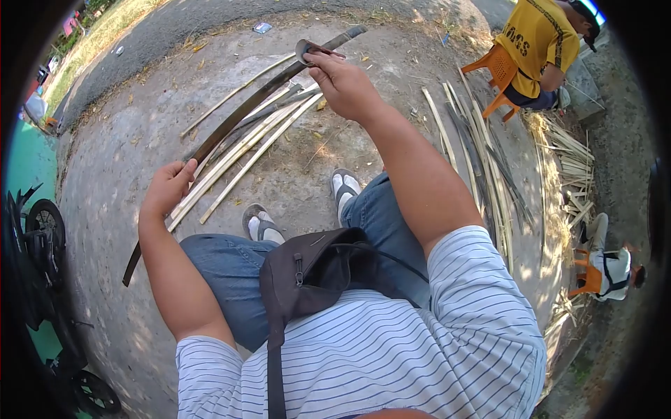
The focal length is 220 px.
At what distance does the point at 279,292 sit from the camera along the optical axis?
0.28 meters

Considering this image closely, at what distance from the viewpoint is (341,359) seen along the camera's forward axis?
0.21 metres

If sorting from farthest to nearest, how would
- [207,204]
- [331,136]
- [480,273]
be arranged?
1. [331,136]
2. [207,204]
3. [480,273]

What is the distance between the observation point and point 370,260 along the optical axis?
355mm

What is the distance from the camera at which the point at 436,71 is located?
2.913ft

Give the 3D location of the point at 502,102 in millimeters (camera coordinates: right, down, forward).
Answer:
(846, -569, 741)

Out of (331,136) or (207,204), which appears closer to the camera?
(207,204)

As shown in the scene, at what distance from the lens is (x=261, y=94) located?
0.30 metres

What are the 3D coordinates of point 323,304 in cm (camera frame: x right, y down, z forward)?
(-1.9, 13.5, 29.9)

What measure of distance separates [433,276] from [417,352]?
0.362 ft

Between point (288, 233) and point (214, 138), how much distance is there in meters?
0.47

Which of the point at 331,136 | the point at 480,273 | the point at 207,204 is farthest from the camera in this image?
the point at 331,136

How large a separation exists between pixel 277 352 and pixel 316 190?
1.975 feet

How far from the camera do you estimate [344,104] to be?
279 mm

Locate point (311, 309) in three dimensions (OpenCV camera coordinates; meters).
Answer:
(-0.037, 0.140, 0.291)

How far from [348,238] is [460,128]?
0.85m

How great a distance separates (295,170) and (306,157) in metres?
0.07

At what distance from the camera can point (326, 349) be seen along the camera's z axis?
0.24m

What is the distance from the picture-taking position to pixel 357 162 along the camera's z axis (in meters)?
0.79

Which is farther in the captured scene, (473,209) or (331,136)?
(331,136)

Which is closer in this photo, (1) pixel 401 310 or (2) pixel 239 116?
(1) pixel 401 310

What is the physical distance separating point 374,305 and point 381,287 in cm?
7.3

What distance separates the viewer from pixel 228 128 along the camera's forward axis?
0.30 meters
